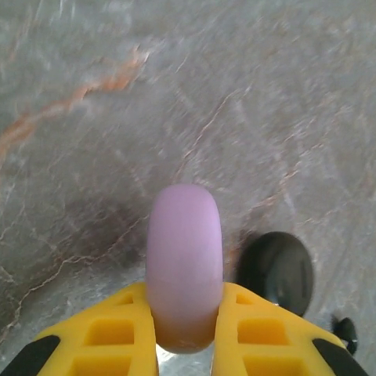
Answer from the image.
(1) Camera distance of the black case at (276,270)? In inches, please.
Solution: about 5.9 inches
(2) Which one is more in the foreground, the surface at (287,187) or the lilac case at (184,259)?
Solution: the lilac case at (184,259)
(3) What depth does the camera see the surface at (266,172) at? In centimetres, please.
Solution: about 18.3 centimetres
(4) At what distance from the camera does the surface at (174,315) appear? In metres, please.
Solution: about 0.070 metres
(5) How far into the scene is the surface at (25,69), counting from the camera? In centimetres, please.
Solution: about 10.1 centimetres
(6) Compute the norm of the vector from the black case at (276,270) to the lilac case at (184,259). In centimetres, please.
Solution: about 9.3 centimetres
